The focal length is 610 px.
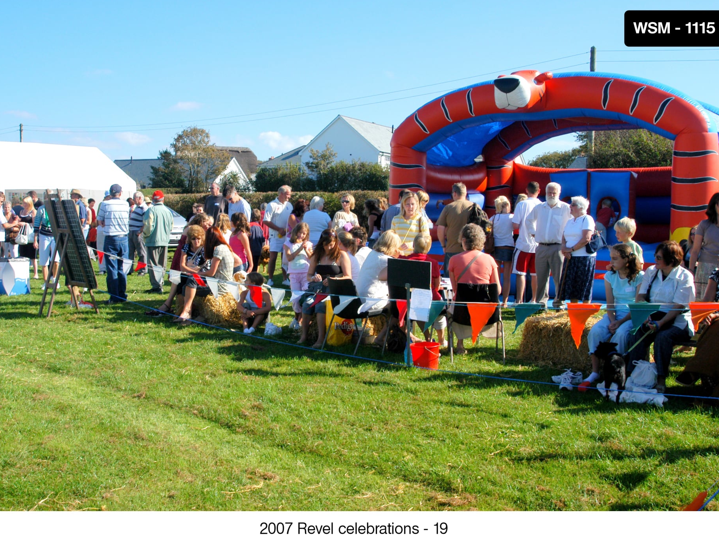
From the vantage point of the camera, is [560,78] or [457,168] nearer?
[560,78]

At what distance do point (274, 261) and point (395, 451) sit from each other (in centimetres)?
699

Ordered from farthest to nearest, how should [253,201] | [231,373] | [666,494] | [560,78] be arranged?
[253,201], [560,78], [231,373], [666,494]

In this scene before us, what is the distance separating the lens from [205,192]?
35378mm

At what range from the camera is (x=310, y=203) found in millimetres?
9367

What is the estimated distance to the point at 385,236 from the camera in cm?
627

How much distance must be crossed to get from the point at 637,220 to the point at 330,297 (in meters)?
7.87

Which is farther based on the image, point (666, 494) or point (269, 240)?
point (269, 240)

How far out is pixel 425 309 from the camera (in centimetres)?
575

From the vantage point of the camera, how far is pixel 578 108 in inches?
360

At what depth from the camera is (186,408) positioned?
4.71m

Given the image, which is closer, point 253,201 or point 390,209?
point 390,209

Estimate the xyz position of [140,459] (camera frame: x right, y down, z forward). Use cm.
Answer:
(-134, 117, 374)

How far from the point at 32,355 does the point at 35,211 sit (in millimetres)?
7957

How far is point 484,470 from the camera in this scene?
3622 millimetres

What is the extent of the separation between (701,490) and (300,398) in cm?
278

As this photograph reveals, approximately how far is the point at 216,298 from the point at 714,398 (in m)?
5.42

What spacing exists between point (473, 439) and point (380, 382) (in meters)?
1.35

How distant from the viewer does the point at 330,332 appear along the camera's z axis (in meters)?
6.44

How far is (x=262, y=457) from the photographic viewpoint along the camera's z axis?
3.83 meters

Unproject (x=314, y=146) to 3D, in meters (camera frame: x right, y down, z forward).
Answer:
(-3.43, -9.35, 46.40)

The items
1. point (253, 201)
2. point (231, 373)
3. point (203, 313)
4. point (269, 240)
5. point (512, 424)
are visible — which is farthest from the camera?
point (253, 201)

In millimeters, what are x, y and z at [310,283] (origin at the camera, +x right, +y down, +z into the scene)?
(-539, 158, 6757)
